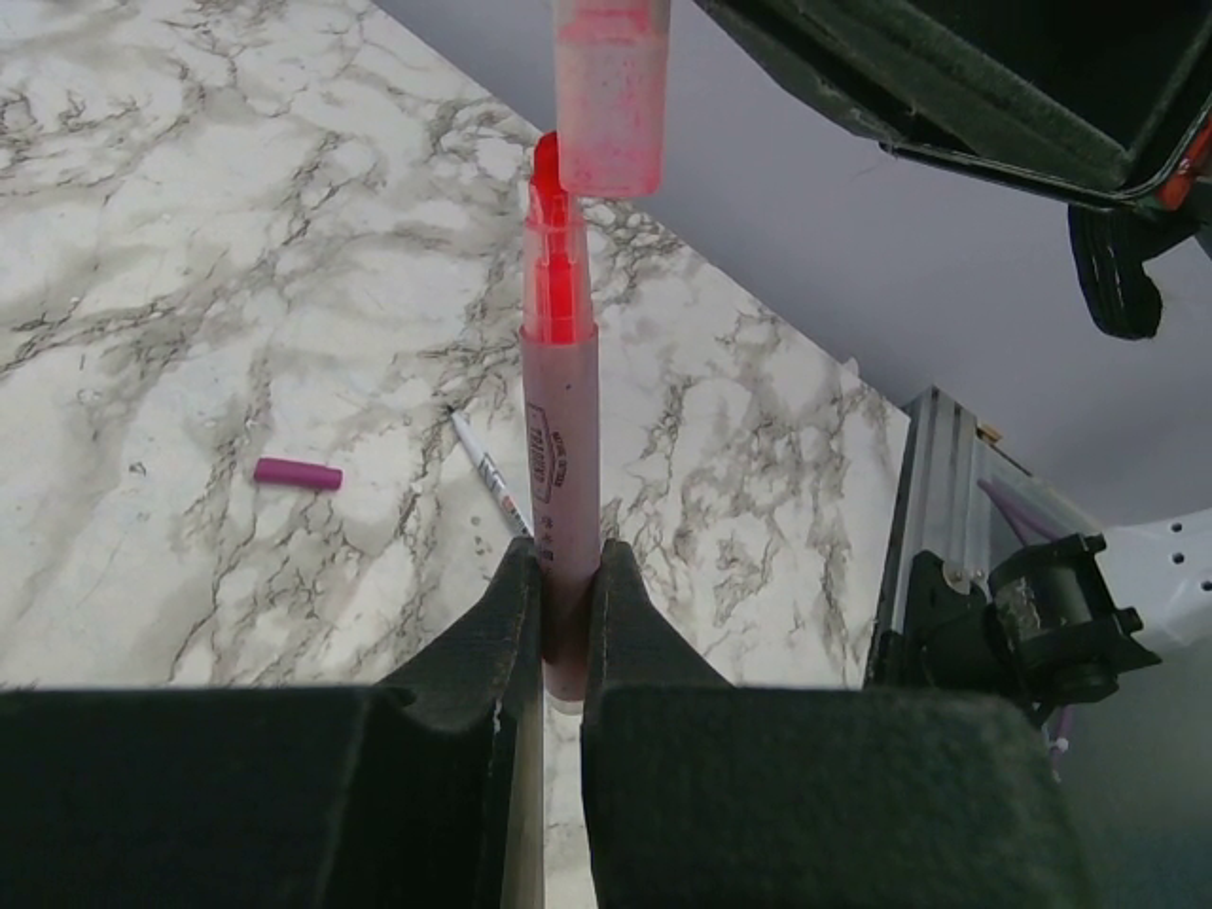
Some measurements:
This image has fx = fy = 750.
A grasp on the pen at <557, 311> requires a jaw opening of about 1.0 cm.
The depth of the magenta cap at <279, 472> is 37.1 cm.
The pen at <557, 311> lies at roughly 10.0 cm from the camera.
